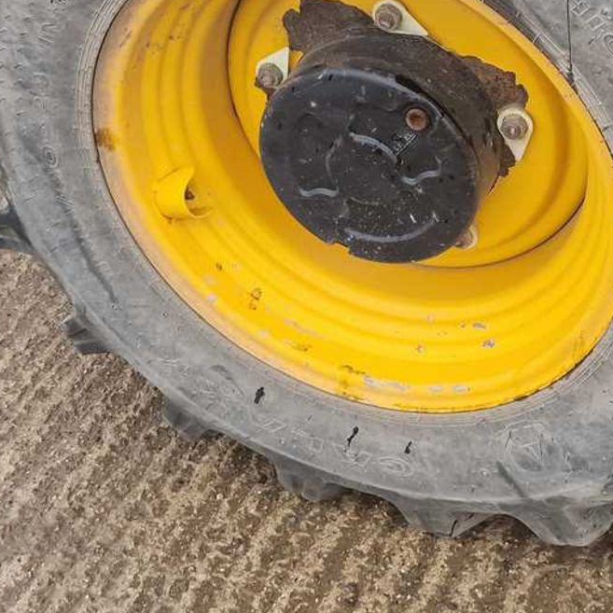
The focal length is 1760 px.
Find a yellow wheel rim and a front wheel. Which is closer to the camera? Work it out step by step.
Yellow wheel rim: at (307, 279), depth ~ 211.6 cm
Front wheel: at (435, 62), depth ~ 190.6 cm
Depths: 190.6 < 211.6
Answer: front wheel
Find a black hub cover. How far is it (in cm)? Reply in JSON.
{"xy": [383, 135], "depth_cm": 186.7}
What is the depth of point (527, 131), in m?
1.941
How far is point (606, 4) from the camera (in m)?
1.630
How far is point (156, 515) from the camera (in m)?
2.158
